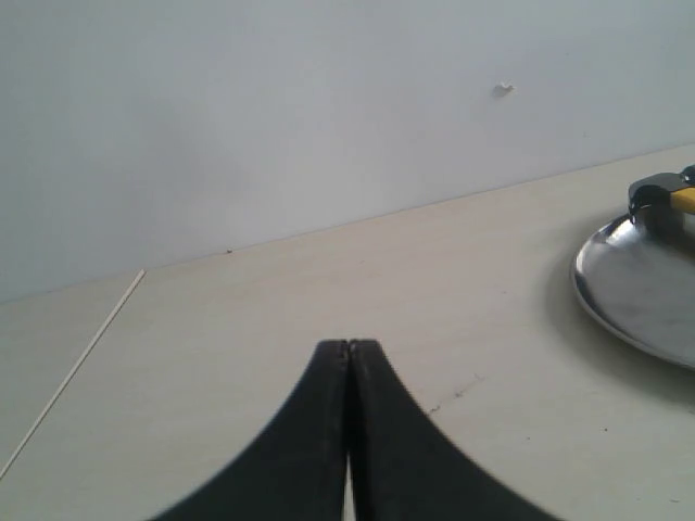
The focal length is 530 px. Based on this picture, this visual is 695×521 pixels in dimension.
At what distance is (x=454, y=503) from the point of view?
6.1 centimetres

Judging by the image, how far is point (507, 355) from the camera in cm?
41.1

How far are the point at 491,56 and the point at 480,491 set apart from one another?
60.6cm

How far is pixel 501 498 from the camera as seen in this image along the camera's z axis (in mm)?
63

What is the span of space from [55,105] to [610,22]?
62.8 cm

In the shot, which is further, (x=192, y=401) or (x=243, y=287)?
(x=243, y=287)

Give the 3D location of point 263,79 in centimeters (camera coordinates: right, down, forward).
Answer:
(-9.4, -17.9, 61.2)

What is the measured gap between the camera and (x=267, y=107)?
0.63m

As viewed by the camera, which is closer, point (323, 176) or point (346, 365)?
point (346, 365)

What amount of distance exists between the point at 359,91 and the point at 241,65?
0.14m

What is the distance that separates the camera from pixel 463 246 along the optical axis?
577 millimetres

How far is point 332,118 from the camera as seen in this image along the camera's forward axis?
636 millimetres

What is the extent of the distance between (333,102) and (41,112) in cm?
33.9

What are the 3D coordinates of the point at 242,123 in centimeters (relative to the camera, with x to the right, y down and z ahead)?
(-12.2, -13.5, 63.7)

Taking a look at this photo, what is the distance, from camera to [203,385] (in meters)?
0.48

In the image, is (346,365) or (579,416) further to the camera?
(579,416)

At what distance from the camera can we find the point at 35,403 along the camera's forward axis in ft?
1.72
